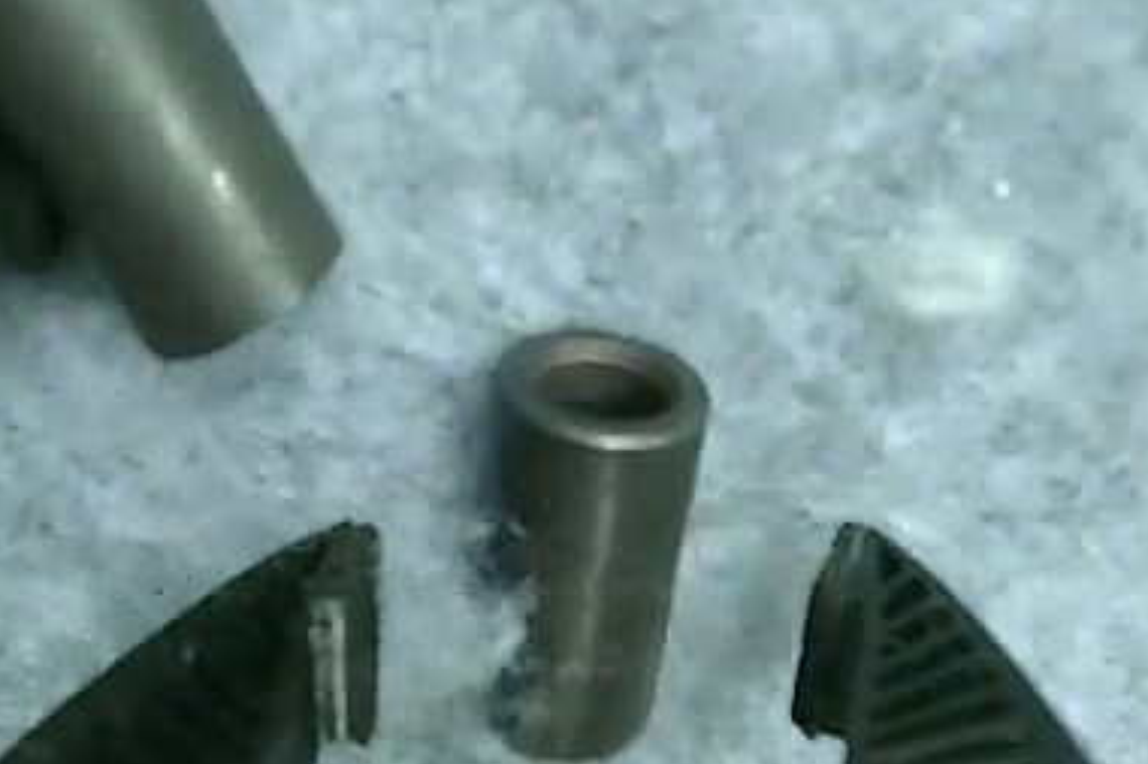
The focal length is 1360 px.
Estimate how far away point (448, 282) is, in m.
0.12
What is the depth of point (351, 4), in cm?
10.6
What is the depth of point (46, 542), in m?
0.13
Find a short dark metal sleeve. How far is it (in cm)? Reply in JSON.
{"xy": [605, 457], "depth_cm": 10.4}
